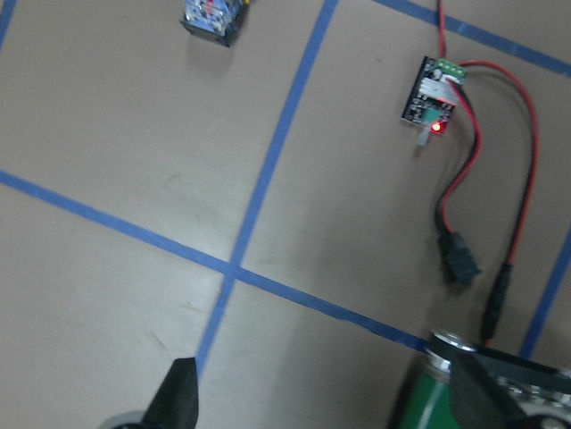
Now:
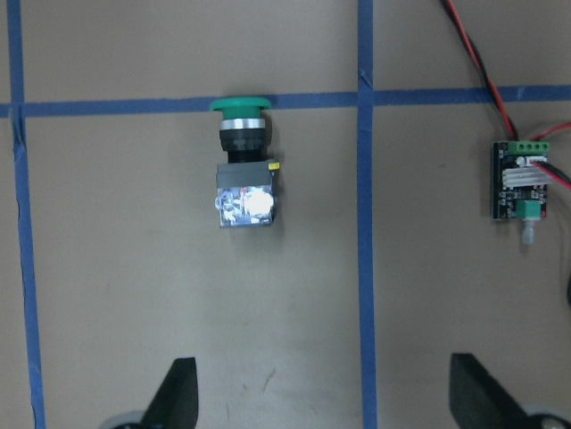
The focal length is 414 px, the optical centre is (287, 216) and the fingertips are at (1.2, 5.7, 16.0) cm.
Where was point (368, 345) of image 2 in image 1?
[263, 182]
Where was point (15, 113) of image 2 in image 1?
out of view
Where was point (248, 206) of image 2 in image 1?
[210, 13]
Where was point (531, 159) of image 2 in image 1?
[447, 77]
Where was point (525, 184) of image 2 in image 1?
[436, 97]
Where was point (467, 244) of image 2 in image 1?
[374, 132]
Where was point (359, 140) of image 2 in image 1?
[321, 12]
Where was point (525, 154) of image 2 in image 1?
[444, 70]
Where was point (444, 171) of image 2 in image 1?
[379, 65]
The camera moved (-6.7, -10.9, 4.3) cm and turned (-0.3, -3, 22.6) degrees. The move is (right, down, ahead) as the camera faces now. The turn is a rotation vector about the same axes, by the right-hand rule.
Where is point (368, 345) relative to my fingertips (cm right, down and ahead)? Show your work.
In image 1: (263, 182)
Lens distortion: small
Without the rotation = (263, 182) rotated by (0.3, 3, -22.6) degrees = (273, 188)
Shift in y = 188 - 345 = -157 px
Pixels from centre = 188 - 216 = -28 px
Depth = (focal length * move down - pixels from centre * move ahead) / shift = (414 * (-10.9) - (-28) * 4.3) / (-157) = (-4512.6 - (-120.4)) / (-157) = -4392.2 / (-157) = 28.0 cm
Right of the camera = (x - centre x) * depth / focal length = (368 - 287) * 28.0 / 414 = 5.5 cm
Down from the camera = (y - centre y) * depth / focal length = (345 - 216) * 28.0 / 414 = 8.7 cm
Offset = (right, down, depth) - fingertips = (5.5, 8.7, 28.0) - (1.2, 5.7, 16.0) = (4.3, 3.0, 12.0) cm
Is that point where the fingertips would close? no
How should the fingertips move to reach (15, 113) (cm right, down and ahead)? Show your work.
In image 1: out of view, so can't triangulate
Depth by eye ≈ 28.6 cm
Right of the camera = (x - centre x) * depth / focal length = (15 - 287) * 28.6 / 414 = -18.8 cm
Down from the camera = (y - centre y) * depth / focal length = (113 - 216) * 28.6 / 414 = -7.1 cm
Offset = (right, down, depth) - fingertips = (-18.8, -7.1, 28.6) - (1.2, 5.7, 16.0) = (-20.0, -12.8, 12.6) cm
Is that point where the fingertips would close? no
